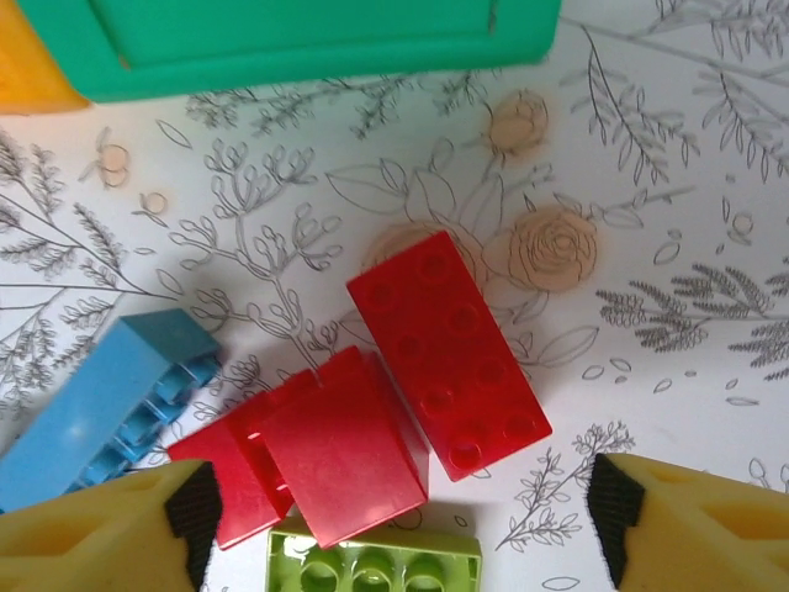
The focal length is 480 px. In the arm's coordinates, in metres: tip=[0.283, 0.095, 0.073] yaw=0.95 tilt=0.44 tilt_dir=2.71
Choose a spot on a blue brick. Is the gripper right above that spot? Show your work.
Blue brick: pixel (105, 413)
Going straight down, the gripper lands at: (414, 430)
Error right in the picture: about -0.081 m
Error up in the picture: about 0.006 m
Picture right, in the arm's axes = (cos(yaw), sin(yaw)) = (cos(0.95), sin(0.95)) = (0.582, 0.813)
Picture up, in the arm's axes = (-sin(yaw), cos(yaw)) = (-0.813, 0.582)
Move = error right * picture right + error up * picture up = -0.081 * (0.582, 0.813) + 0.006 * (-0.813, 0.582) = (-0.052, -0.062) m
New position = tip + move = (0.283, 0.095) + (-0.052, -0.062) = (0.231, 0.033) m
Distance to move = sqrt((-0.052)^2 + (-0.062)^2) = 0.081 m
Lined up (within 0.02 m)? 0.081 >= 0.02, so no
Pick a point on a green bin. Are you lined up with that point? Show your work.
Green bin: pixel (308, 31)
Going straight down, the gripper lands at: (414, 430)
Error right in the picture: about -0.022 m
Error up in the picture: about 0.099 m
Picture right, in the arm's axes = (cos(yaw), sin(yaw)) = (cos(0.95), sin(0.95)) = (0.582, 0.813)
Picture up, in the arm's axes = (-sin(yaw), cos(yaw)) = (-0.813, 0.582)
Move = error right * picture right + error up * picture up = -0.022 * (0.582, 0.813) + 0.099 * (-0.813, 0.582) = (-0.093, 0.040) m
New position = tip + move = (0.283, 0.095) + (-0.093, 0.040) = (0.190, 0.135) m
Distance to move = sqrt((-0.093)^2 + 0.040^2) = 0.101 m
Lined up (within 0.02 m)? 0.101 >= 0.02, so no
